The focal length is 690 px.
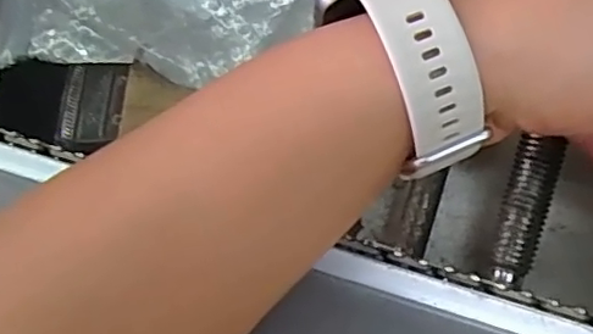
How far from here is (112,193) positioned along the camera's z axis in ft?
0.627

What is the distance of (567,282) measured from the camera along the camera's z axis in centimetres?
34.7

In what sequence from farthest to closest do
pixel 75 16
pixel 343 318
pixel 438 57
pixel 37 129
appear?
pixel 75 16 → pixel 37 129 → pixel 343 318 → pixel 438 57

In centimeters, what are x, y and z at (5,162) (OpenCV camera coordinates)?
(-11.0, -0.2, 25.4)

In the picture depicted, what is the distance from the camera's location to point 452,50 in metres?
0.179

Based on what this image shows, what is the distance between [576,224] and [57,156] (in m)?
0.250

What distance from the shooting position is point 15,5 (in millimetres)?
350

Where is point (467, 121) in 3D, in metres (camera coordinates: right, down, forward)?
(0.045, -0.012, 0.187)

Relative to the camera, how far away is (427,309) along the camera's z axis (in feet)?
0.794

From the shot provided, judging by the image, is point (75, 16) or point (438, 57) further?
point (75, 16)

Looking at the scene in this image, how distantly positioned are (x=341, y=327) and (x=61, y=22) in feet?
0.708

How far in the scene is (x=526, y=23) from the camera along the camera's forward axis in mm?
183

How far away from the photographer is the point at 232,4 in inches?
13.27

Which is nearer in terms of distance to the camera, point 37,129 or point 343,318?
point 343,318

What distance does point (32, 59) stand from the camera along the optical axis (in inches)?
13.58

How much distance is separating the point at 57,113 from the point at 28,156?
0.070 metres

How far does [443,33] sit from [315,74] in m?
0.040

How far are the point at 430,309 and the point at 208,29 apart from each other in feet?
0.578

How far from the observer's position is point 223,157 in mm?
188

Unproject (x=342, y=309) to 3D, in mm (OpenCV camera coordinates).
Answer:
(16, 50, 245)

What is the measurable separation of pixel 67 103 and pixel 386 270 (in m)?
0.173

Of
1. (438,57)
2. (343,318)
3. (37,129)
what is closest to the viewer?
(438,57)
